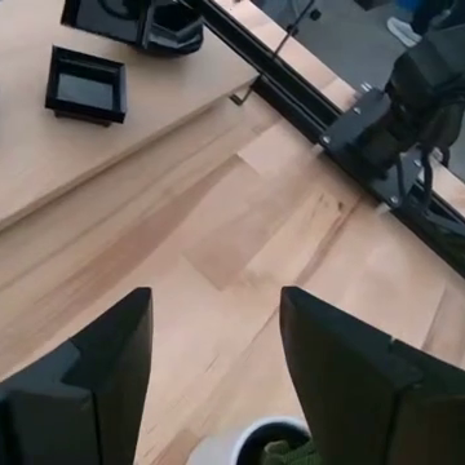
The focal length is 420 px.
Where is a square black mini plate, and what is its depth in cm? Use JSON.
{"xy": [88, 78], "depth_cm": 35.3}
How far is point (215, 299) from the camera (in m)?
0.36
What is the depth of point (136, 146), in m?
0.36
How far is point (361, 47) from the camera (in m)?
2.86
